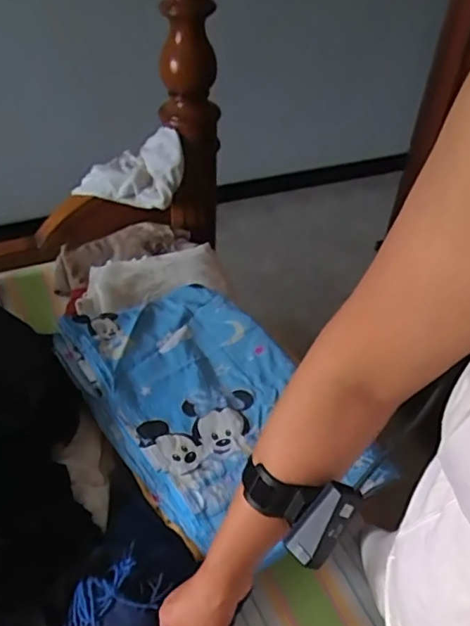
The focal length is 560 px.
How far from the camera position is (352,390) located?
406 millimetres

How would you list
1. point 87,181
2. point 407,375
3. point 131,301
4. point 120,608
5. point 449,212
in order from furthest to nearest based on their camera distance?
1. point 87,181
2. point 131,301
3. point 120,608
4. point 407,375
5. point 449,212

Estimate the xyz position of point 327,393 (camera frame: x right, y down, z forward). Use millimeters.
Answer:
(67, 62, 413)

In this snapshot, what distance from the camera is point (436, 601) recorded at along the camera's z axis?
0.319 m

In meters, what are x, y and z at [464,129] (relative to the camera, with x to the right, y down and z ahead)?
(0.102, -0.078, 0.280)

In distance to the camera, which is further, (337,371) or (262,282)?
(262,282)

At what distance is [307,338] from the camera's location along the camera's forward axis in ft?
7.321

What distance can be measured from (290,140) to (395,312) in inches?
58.23

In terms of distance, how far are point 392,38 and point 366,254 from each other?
0.866 meters

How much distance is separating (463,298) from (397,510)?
1.501ft

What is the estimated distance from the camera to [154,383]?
0.801 metres

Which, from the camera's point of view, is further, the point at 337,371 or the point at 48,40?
the point at 48,40

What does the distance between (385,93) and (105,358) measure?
4.731ft

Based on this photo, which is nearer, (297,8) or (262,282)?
(297,8)

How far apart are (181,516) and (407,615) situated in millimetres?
353

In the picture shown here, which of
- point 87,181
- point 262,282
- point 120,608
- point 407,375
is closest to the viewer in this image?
point 407,375

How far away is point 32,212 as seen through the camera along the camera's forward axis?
2426 mm

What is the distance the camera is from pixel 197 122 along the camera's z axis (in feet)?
3.842

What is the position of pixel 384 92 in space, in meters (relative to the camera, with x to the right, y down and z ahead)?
(0.446, -0.636, 1.898)

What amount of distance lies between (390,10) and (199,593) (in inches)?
59.72

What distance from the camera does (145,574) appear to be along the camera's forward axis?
572 mm

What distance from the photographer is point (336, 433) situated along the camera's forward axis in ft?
1.371

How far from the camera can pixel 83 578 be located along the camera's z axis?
572 millimetres
